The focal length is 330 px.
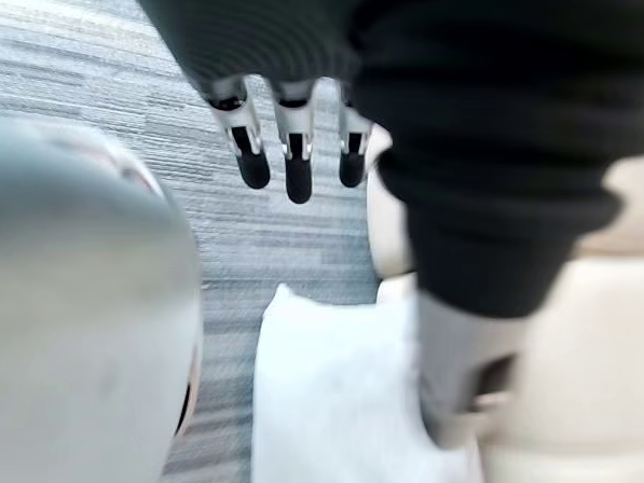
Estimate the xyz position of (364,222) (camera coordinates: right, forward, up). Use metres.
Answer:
(0.087, 0.659, 0.039)

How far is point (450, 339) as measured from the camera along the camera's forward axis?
79 millimetres

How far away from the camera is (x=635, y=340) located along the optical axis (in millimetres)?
300

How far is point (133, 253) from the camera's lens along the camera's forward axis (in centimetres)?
17.4

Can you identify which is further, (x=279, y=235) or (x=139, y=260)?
(x=279, y=235)

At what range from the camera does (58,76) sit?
52.3cm

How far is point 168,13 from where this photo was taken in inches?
2.55

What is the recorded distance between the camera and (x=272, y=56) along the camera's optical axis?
0.225 ft

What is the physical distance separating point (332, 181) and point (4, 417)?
0.583 m

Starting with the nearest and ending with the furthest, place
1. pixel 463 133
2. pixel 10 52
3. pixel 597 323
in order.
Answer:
pixel 463 133, pixel 597 323, pixel 10 52

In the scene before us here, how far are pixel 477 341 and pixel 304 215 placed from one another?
55.1 cm

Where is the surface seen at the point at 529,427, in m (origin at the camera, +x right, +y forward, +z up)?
(0.198, 0.301, -0.178)

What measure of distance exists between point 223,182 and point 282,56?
53.8cm

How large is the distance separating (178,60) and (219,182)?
1.691ft

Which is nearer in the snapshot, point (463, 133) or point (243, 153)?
point (463, 133)

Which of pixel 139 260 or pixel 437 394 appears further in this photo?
pixel 139 260

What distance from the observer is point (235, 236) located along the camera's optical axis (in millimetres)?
564

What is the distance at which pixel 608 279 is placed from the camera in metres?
0.311

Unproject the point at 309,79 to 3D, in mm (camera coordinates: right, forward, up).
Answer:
(-3, 72, 35)

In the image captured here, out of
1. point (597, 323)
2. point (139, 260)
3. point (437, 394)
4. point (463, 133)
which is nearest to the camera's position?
point (463, 133)

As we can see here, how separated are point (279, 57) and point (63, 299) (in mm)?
138

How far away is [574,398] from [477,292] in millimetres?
324

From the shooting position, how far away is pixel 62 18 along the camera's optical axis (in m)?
0.544
